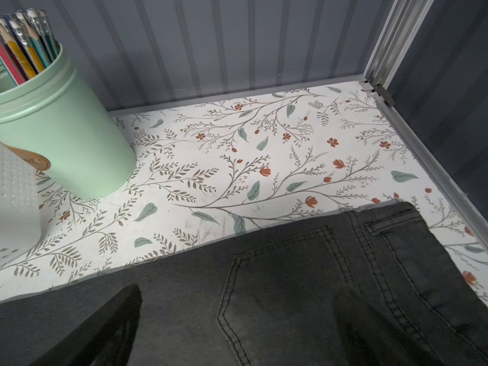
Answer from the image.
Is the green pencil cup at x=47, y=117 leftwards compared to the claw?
Yes
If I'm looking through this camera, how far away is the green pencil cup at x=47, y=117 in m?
Approximately 0.205m
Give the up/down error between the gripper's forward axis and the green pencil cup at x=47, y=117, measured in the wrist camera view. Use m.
0.049m up
